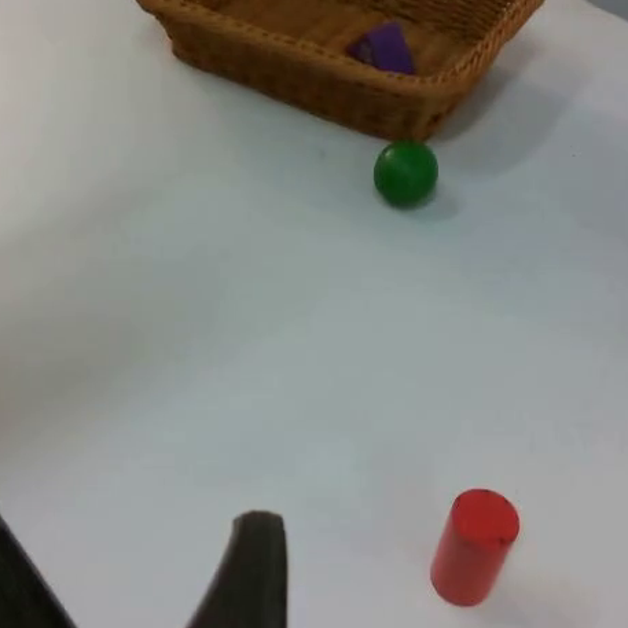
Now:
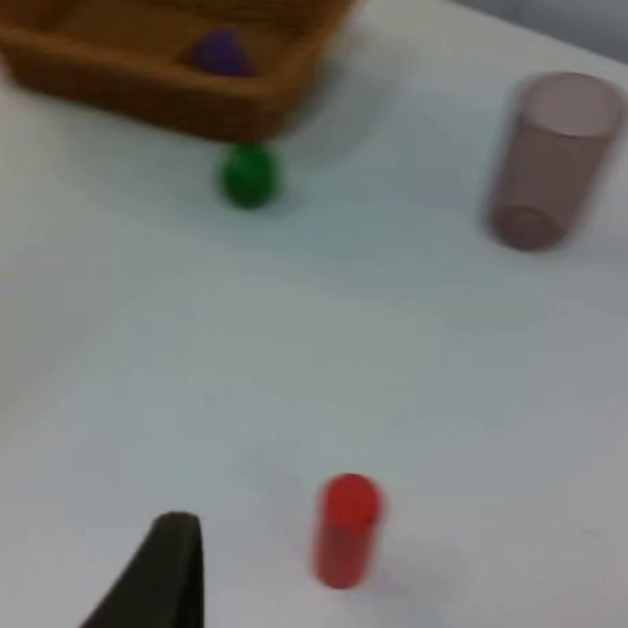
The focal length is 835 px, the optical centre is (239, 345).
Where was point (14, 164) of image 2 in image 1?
[172, 140]
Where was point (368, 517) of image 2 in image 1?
[501, 538]
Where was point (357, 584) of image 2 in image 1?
[479, 603]
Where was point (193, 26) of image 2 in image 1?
[361, 21]
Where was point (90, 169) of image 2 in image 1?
[244, 153]
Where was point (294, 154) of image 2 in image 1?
[452, 159]
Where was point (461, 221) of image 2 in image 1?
[623, 247]
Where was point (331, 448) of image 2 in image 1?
[463, 462]
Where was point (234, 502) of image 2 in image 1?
[357, 500]
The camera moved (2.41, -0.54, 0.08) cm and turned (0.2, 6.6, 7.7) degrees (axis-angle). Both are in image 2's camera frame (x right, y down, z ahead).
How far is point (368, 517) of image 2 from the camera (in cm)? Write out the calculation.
Match in image 1: (501, 538)
Lens distortion: small
Without the rotation = (501, 538) rotated by (-0.2, -6.6, -7.7) degrees = (422, 506)
Shift in x = 422 - 368 = 54 px
Pixels from centre = 422 - 239 = 183 px
Depth = (focal length * move right - pixels from centre * move ahead) / shift = (835 * 2.41 - 183 * 0.08) / 54 = (2012.35 - 14.64) / 54 = 1997.71 / 54 = 37.0 cm
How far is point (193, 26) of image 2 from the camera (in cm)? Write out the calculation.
Match in image 1: (361, 21)
Lens distortion: small
Without the rotation = (361, 21) rotated by (-0.2, -6.6, -7.7) degrees = (220, 20)
Shift in x = 220 - 193 = 27 px
Pixels from centre = 220 - 239 = -19 px
Depth = (focal length * move right - pixels from centre * move ahead) / shift = (835 * 2.41 - (-19) * 0.08) / 27 = (2012.35 - (-1.52)) / 27 = 2013.87 / 27 = 74.6 cm
